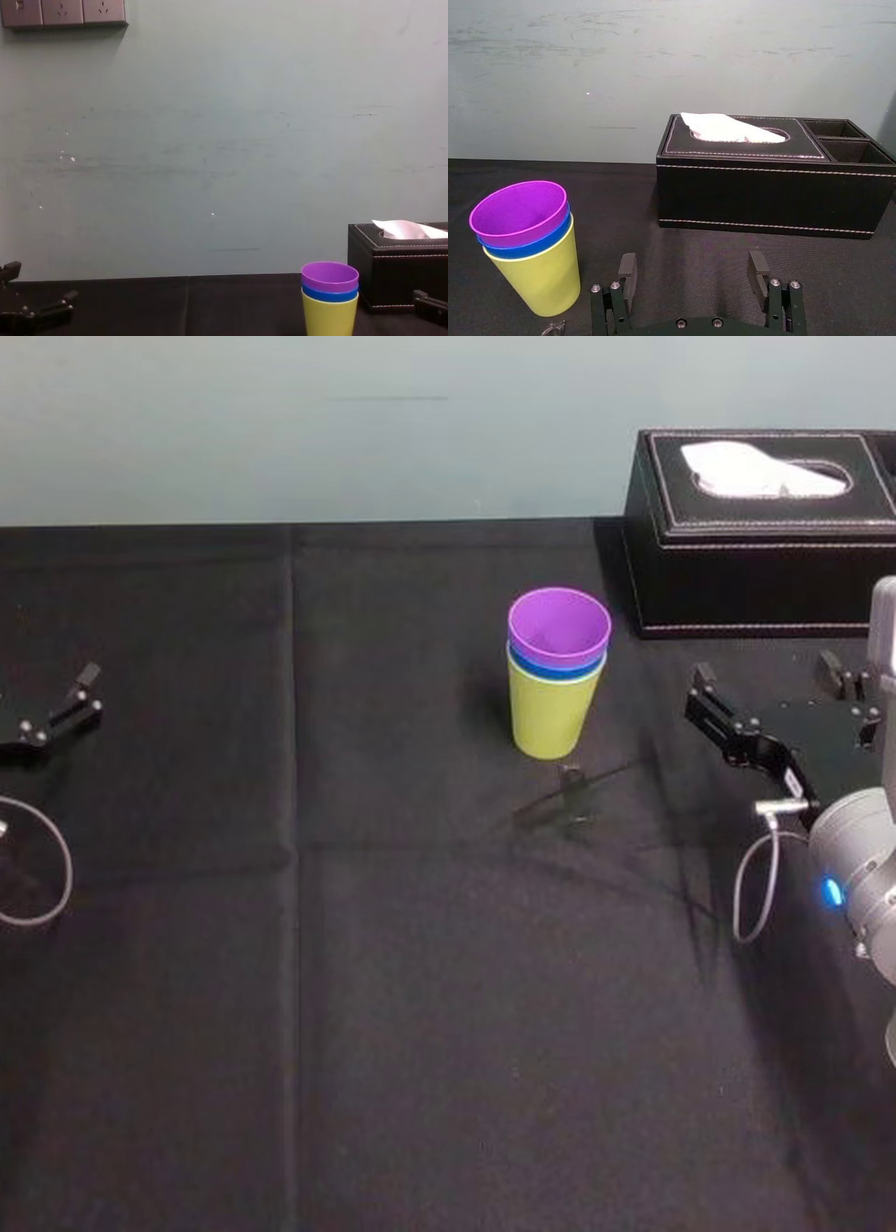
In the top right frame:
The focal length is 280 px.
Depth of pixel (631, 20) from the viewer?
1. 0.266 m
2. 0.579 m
2
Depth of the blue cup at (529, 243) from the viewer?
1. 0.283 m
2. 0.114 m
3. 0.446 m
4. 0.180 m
4
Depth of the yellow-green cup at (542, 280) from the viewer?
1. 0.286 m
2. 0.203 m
2
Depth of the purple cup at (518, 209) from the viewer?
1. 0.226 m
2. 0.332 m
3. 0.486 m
1
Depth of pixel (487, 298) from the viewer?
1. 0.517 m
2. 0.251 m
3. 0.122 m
2
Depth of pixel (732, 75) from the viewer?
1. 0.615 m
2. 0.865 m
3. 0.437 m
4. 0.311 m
1
